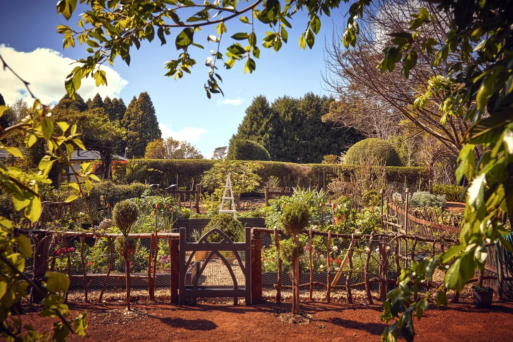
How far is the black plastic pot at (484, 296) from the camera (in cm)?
409.8
